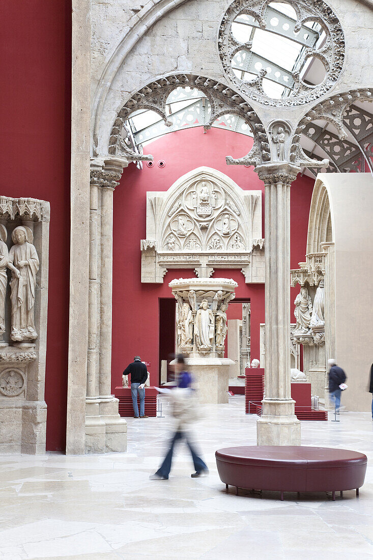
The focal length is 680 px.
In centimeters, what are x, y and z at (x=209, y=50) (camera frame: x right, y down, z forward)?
(32, -317, 931)

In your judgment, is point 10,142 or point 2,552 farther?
point 10,142

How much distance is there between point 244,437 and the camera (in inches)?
399

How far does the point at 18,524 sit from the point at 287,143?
6.52 metres

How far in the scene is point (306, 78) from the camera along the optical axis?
18375mm

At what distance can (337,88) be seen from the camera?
952cm

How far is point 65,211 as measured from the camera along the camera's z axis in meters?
8.64

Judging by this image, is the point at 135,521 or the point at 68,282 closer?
the point at 135,521

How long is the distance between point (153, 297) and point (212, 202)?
367 cm

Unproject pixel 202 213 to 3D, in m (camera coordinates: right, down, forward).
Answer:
(0.51, -2.18, 22.00)

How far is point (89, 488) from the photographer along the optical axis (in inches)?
239

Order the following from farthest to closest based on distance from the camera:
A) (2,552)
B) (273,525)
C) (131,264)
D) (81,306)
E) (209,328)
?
1. (131,264)
2. (209,328)
3. (81,306)
4. (273,525)
5. (2,552)

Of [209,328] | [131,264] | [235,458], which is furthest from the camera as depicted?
[131,264]

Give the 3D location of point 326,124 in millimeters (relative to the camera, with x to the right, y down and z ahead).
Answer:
(3948, -4386, 19047)

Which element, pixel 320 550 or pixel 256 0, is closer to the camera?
pixel 320 550

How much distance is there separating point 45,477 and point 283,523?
2.82 meters

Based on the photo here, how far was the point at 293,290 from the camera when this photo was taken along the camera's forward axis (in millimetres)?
22141

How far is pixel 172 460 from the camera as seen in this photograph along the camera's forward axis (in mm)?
7031

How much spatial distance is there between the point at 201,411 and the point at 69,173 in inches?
147

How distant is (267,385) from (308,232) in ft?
37.7

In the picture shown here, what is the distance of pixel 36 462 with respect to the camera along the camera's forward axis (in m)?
7.62

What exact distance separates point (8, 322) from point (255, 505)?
13.7ft

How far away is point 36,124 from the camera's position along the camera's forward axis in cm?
865
